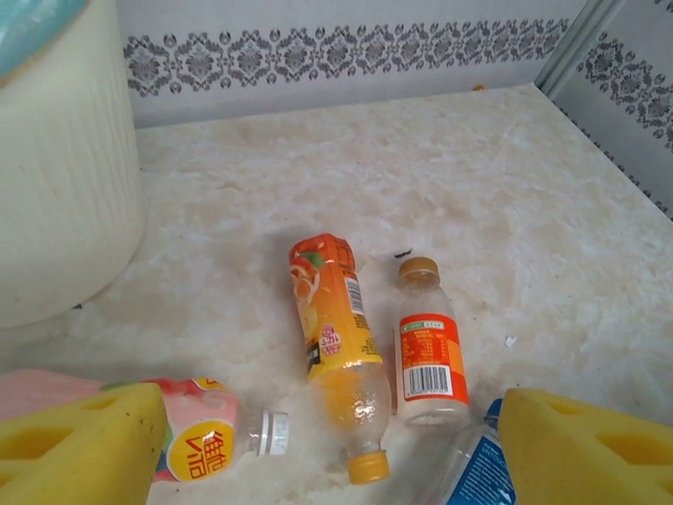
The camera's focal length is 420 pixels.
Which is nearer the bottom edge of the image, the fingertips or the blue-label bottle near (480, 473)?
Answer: The blue-label bottle near (480, 473).
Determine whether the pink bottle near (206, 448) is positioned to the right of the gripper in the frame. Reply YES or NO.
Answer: NO.
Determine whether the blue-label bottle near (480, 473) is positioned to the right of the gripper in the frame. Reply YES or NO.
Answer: YES.
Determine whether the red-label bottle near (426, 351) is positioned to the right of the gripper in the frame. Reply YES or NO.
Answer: YES.
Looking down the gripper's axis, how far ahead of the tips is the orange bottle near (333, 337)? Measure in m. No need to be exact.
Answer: 0.20 m.
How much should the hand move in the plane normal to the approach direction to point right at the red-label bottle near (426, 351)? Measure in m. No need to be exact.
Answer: Right: 0.08 m, down: 0.15 m.
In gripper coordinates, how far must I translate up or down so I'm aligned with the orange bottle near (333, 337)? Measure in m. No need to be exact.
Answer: Down: 0.13 m.
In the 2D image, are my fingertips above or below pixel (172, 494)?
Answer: Above.
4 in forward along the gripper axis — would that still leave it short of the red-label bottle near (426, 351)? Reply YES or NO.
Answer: YES.
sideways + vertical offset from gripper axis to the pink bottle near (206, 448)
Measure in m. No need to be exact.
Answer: Left: 0.08 m, down: 0.16 m.
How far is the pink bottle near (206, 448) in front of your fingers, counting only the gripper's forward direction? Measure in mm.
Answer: 114 mm.
